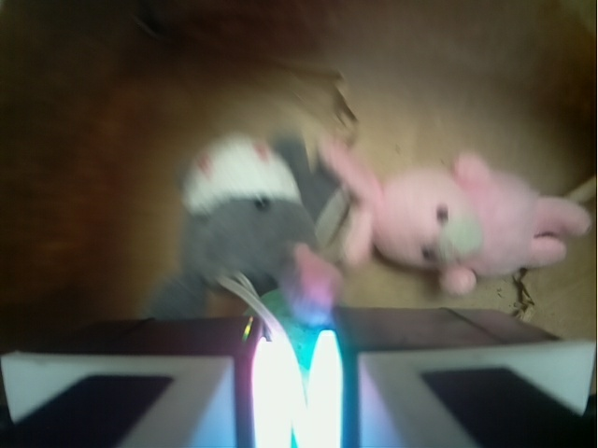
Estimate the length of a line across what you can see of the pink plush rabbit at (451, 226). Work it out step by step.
Physical span ≈ 5.2 cm
Endpoints: (446, 290), (458, 156)
Span in pixels = √((458 - 446)² + (290 - 156)²) = 135 px
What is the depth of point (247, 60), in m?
0.14
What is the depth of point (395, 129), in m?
0.14
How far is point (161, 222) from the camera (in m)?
0.14
